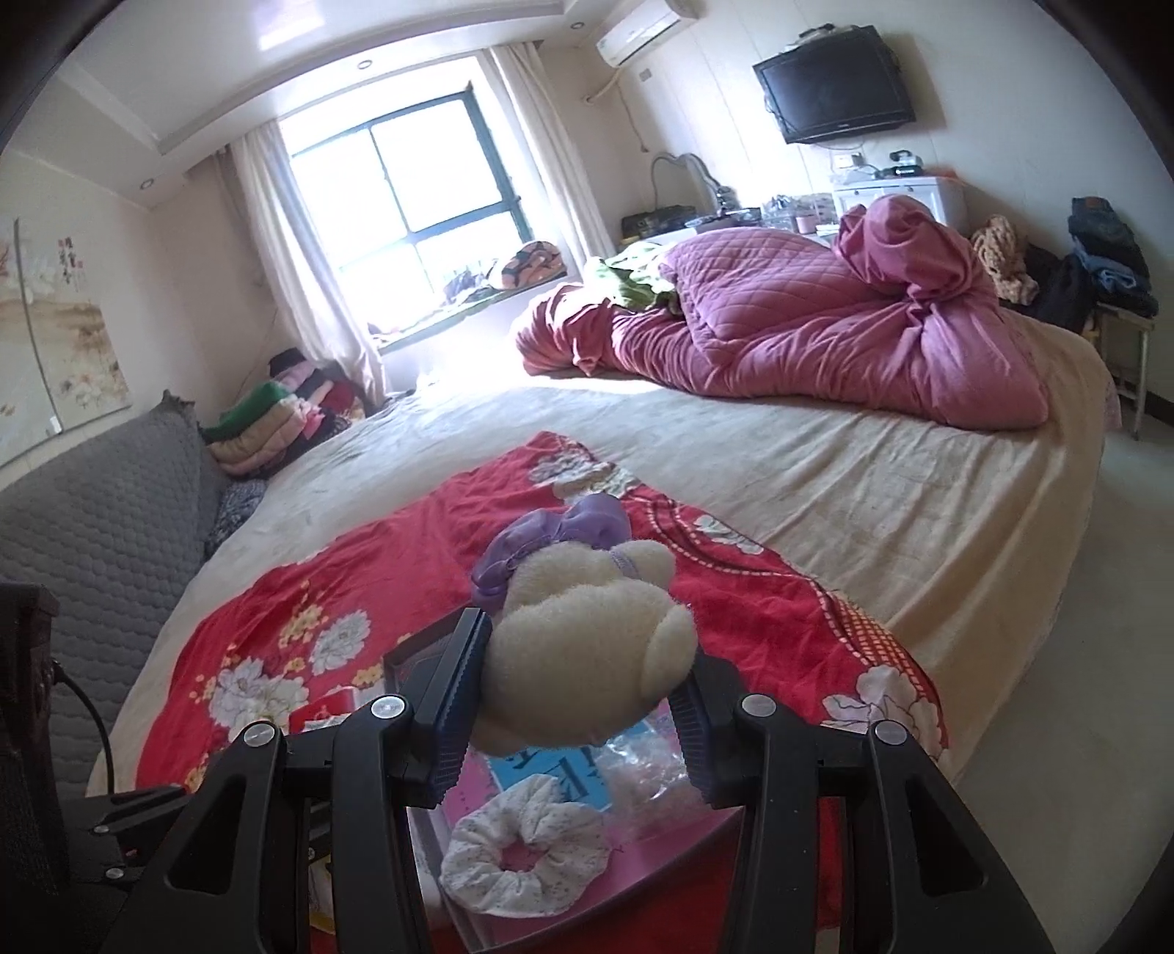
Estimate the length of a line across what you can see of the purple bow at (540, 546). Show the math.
Physical span ≈ 5.6 cm
Endpoints: (472, 583), (620, 504)
Apparent span = √((620 - 472)² + (583 - 504)²) = 168 px
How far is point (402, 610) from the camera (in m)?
0.508
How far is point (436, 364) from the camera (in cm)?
278.9
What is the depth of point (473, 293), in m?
2.958
